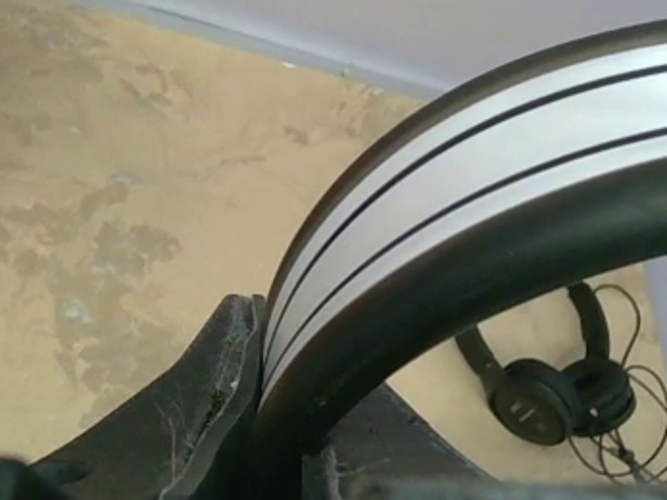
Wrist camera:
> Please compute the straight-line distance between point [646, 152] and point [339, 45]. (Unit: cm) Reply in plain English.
In the real scene, point [646, 152] and point [339, 45] are separated by 67.5 centimeters, point to point.
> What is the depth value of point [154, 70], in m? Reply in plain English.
Relative to the camera, point [154, 70] sits at a depth of 0.631 meters.
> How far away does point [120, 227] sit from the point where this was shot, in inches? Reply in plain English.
The z-distance from the camera to point [120, 227] is 22.6 inches.
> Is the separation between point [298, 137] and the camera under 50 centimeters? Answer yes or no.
no
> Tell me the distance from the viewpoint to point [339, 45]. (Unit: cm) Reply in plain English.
In this image, the depth of point [339, 45] is roughly 72.3 centimeters.
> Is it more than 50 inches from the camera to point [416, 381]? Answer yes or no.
no
